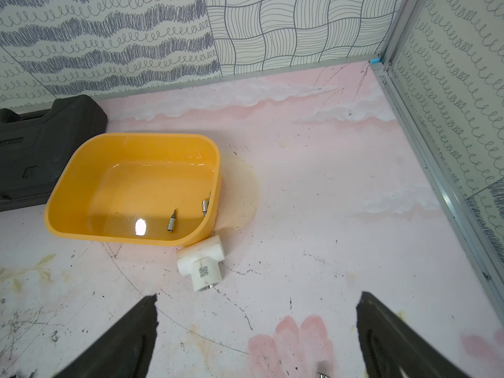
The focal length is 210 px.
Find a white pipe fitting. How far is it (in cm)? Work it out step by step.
Location: (199, 258)
Edge pixels: (181, 273), (224, 257)
Size in pixels = √((224 − 181)² + (273 − 257)²) = 46 px
Actual size ≈ 5.9 cm
Depth = focal length × actual size ÷ size in pixels = 210 × 5.9 ÷ 46 = 26.9 cm
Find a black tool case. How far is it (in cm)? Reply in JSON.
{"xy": [13, 150], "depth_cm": 35.5}
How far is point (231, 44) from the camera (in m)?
0.455
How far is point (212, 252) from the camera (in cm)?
28.6
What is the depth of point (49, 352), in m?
0.280
